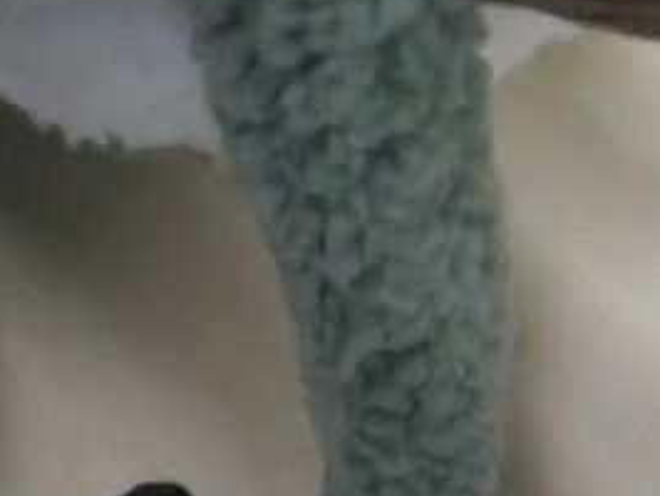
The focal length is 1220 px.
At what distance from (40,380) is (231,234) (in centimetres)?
3.9

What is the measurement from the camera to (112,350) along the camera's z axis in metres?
0.21

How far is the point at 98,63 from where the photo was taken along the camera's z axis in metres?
0.12

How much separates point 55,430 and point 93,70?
0.10 metres

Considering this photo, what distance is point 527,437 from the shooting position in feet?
0.63

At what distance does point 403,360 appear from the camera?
0.12 m

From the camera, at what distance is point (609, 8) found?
10.5 centimetres

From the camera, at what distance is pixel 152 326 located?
20.6 cm

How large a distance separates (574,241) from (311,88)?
0.10 m

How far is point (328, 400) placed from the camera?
0.432 feet

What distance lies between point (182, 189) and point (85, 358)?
3.2cm

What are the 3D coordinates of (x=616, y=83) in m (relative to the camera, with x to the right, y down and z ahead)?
(0.048, -0.028, 0.200)

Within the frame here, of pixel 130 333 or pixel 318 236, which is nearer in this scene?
pixel 318 236

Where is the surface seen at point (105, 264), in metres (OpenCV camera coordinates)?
(-0.037, 0.003, 0.209)

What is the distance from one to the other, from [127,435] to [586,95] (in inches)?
3.68

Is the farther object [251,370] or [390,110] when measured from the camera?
[251,370]

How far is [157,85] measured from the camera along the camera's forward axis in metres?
0.13

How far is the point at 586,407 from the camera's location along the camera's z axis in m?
0.19

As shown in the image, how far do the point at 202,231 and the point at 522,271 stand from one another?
2.11 inches

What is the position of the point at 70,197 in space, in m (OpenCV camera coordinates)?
(-0.043, -0.008, 0.212)
